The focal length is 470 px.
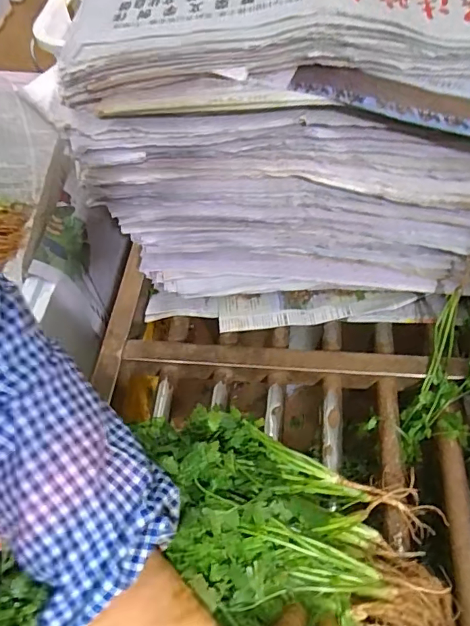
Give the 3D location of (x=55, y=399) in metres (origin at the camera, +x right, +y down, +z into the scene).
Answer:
(-0.124, 0.062, 0.337)

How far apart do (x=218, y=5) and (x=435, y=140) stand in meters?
0.203

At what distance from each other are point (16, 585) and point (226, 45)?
0.440 m

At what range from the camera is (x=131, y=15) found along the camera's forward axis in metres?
0.411

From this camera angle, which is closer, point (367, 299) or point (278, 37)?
point (278, 37)

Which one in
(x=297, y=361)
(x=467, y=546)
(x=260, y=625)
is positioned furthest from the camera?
(x=297, y=361)

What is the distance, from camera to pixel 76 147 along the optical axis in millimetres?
401

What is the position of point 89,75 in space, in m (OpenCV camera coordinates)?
(-0.105, -0.173, 0.371)

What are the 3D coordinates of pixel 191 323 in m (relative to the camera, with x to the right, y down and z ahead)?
(-0.049, 0.014, 0.564)

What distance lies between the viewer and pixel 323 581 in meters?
0.342

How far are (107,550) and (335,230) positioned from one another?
332mm

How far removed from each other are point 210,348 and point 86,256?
213 mm

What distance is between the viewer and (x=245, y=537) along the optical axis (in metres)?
0.346

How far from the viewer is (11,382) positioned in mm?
323

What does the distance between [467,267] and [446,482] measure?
0.213 meters

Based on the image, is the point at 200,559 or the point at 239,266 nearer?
the point at 200,559

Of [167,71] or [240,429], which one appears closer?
[167,71]

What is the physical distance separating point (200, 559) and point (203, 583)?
1.7 centimetres

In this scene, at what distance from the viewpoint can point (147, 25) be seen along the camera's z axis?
0.393 metres

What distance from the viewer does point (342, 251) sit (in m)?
0.492

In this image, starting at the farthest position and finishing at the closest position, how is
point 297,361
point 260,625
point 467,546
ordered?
point 297,361, point 467,546, point 260,625

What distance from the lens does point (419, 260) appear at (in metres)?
0.479

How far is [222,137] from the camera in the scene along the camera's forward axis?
383 mm
